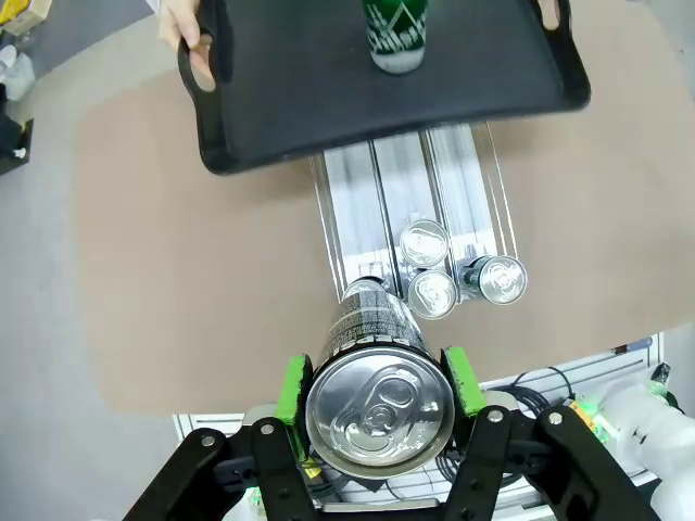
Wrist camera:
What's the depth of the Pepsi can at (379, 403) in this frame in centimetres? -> 12.8 centimeters
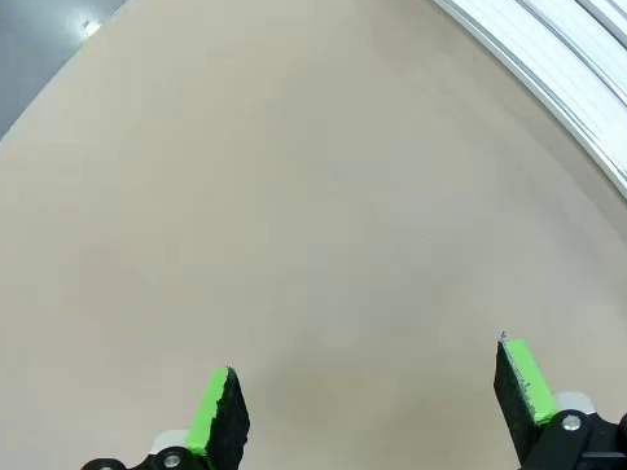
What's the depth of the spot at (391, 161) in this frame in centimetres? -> 24.9 centimeters
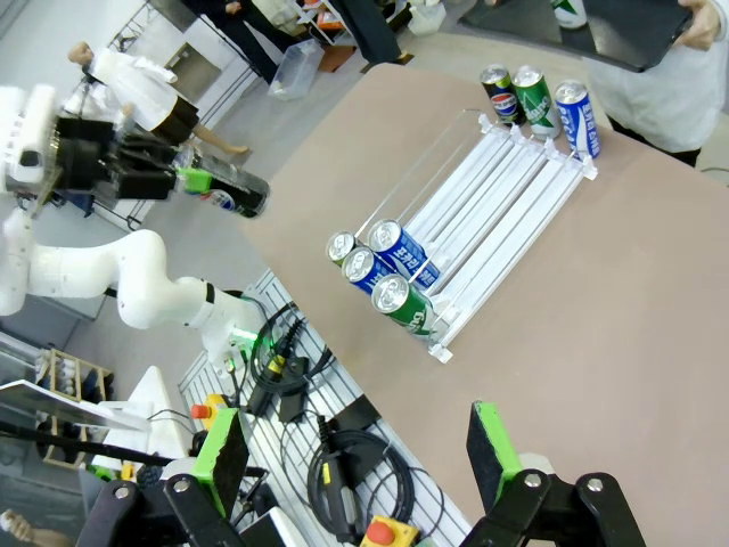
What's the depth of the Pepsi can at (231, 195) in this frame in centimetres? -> 43.8 centimeters
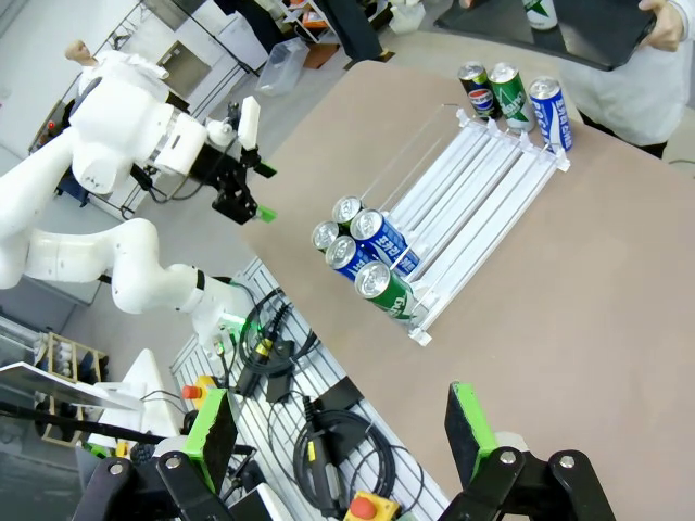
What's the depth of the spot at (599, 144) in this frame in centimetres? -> 53.7 centimeters
